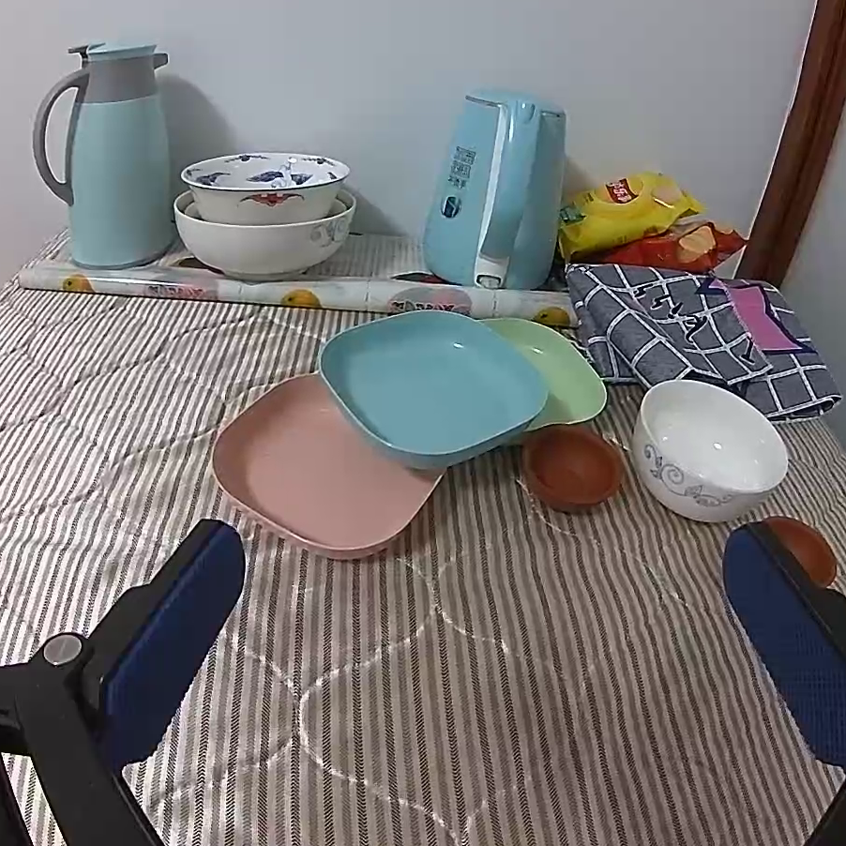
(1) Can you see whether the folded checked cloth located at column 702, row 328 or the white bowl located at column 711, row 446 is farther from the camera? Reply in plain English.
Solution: Of the folded checked cloth located at column 702, row 328 and the white bowl located at column 711, row 446, the one farther from the camera is the folded checked cloth.
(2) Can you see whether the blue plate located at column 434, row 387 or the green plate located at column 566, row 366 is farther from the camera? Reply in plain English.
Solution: Of the blue plate located at column 434, row 387 and the green plate located at column 566, row 366, the one farther from the camera is the green plate.
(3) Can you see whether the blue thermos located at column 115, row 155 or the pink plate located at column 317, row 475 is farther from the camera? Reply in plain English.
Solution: Of the blue thermos located at column 115, row 155 and the pink plate located at column 317, row 475, the one farther from the camera is the blue thermos.
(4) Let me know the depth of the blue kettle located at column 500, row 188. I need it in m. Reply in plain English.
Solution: The distance between the lens and the blue kettle located at column 500, row 188 is 0.493 meters.
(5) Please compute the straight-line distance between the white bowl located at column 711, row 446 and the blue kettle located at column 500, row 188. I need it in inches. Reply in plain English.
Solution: Measured point to point, the white bowl located at column 711, row 446 and the blue kettle located at column 500, row 188 are 11.2 inches apart.
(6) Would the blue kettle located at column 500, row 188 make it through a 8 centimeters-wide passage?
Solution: nope
